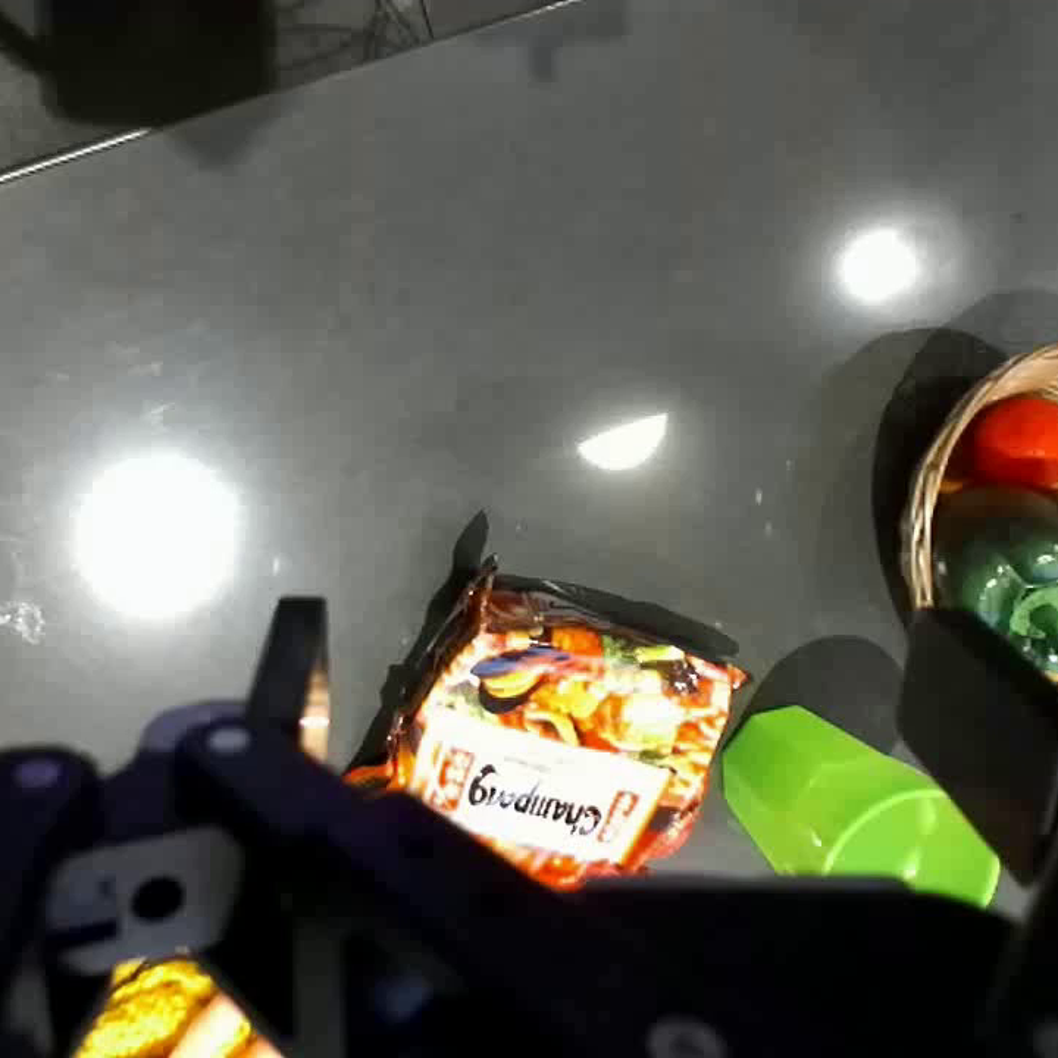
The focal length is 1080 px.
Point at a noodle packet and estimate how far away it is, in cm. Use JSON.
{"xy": [548, 725], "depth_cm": 49.2}
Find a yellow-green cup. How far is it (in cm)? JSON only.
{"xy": [842, 813], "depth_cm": 46.3}
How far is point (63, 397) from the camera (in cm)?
44.7
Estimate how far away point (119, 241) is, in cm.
43.6
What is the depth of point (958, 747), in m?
0.145
